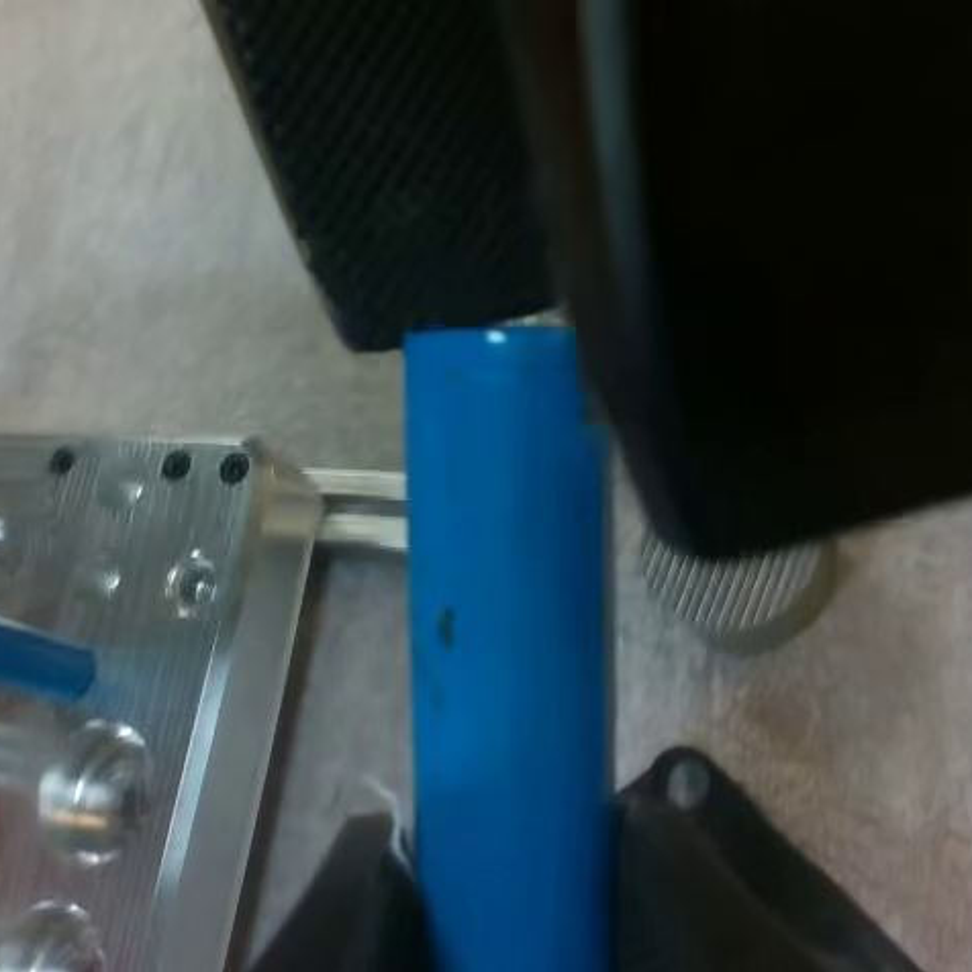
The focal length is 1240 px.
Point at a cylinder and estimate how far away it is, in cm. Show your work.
Position in the image: (507, 674)
Endpoints: (414, 657), (612, 652)
Apparent span = √((612 - 414)² + (657 - 652)²) = 198 px
True span ≈ 1.4 cm
Distance from the camera = focal length · true span / apparent span = 1240 · 1.4 / 198 = 8.8 cm
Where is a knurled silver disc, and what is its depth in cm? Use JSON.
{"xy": [734, 593], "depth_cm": 32.6}
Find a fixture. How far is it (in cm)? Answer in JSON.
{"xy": [101, 613], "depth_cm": 37.1}
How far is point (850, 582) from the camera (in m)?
0.34
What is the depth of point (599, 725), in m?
0.08
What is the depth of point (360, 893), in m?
0.08
